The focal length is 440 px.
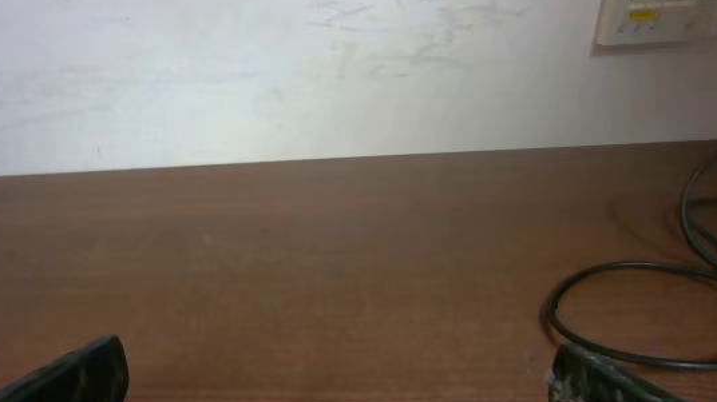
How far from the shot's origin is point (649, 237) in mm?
435

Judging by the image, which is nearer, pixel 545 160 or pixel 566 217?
pixel 566 217

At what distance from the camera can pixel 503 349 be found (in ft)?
1.036

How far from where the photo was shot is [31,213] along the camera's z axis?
0.518 m

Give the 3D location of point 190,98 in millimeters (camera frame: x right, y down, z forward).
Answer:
(-228, -140, 582)

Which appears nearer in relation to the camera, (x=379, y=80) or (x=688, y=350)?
(x=688, y=350)

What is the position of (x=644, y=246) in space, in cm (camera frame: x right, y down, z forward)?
(27.2, 4.3, 42.2)

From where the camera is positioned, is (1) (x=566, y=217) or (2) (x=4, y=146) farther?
(2) (x=4, y=146)

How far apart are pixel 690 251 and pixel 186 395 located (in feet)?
1.488

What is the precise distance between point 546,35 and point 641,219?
0.852 ft

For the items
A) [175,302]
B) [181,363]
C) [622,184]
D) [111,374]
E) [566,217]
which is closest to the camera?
[111,374]

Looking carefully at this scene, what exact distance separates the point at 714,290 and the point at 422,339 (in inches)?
9.86

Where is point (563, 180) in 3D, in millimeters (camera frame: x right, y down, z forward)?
(255, -25, 549)

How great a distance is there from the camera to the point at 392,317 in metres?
0.347

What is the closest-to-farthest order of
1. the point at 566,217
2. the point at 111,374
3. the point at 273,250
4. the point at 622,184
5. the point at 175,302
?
the point at 111,374
the point at 175,302
the point at 273,250
the point at 566,217
the point at 622,184

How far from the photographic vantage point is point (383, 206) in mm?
505

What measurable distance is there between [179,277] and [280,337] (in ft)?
0.434

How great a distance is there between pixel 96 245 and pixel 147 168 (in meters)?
0.197

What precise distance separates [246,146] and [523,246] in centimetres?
39.3

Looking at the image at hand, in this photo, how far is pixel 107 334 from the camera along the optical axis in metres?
0.336

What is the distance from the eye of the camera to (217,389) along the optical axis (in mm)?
290

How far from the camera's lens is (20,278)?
40.2 cm

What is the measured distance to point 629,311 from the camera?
0.346 metres
